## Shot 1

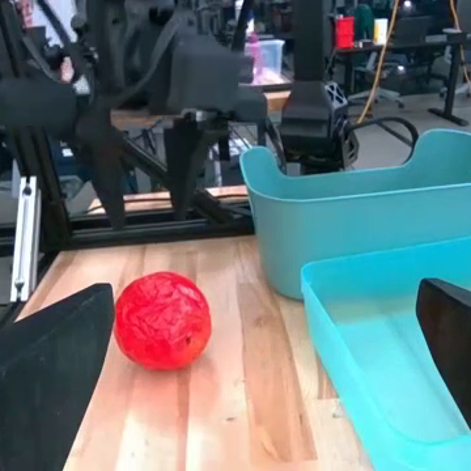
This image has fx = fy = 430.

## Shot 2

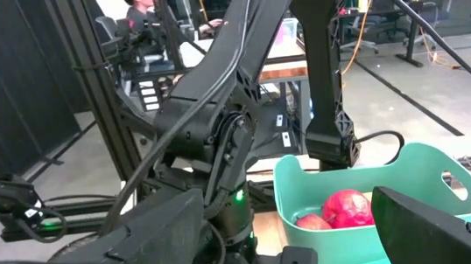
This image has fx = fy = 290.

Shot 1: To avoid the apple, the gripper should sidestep right.
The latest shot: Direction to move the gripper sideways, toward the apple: right.
